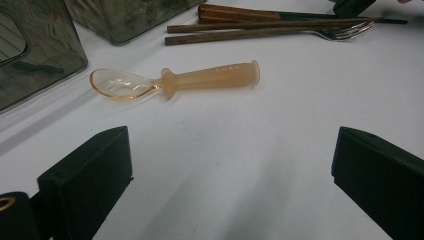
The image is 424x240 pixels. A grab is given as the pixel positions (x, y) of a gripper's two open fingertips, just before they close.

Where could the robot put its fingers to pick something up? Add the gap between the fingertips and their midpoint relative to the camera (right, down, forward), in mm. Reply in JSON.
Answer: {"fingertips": [[192, 68], [200, 98]], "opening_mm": 37, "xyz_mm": [-14, -31, 183]}

